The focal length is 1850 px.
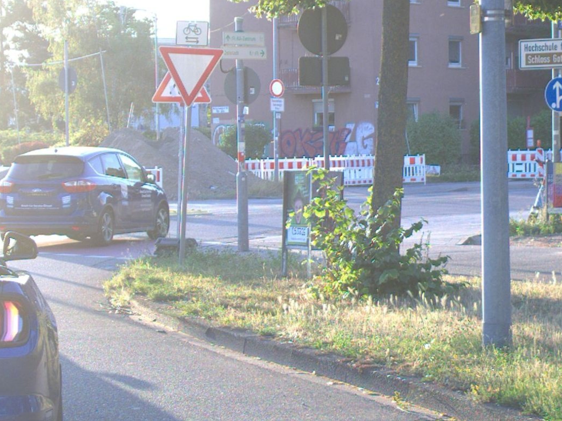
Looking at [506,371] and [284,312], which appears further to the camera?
[284,312]

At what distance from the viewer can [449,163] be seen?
68.3m

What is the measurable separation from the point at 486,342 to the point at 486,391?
8.00 ft

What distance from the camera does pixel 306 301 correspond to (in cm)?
1751

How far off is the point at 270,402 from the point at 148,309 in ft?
23.5

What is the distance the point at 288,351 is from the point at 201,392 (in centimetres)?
181

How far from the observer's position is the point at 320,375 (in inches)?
494

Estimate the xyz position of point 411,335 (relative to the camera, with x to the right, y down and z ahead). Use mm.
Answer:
(952, 909, 13566)

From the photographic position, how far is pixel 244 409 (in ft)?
35.8

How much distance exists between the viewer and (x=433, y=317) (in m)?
15.2

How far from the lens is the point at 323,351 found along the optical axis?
13.0m

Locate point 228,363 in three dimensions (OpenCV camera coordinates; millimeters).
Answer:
(-377, 1093, 13378)

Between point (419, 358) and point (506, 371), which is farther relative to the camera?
point (419, 358)

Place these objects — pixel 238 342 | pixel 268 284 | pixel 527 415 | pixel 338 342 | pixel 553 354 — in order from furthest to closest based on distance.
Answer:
pixel 268 284 → pixel 238 342 → pixel 338 342 → pixel 553 354 → pixel 527 415

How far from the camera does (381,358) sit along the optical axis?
1223 centimetres

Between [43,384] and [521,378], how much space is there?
439 centimetres

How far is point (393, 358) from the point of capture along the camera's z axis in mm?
12171

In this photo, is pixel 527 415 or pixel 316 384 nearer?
pixel 527 415

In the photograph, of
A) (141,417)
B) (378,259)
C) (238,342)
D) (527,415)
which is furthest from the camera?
(378,259)

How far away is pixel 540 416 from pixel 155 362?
4346 millimetres

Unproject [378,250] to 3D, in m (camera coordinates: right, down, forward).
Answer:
(0.94, 0.39, 17.70)

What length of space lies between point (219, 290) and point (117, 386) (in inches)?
264

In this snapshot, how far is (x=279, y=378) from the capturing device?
12448 mm
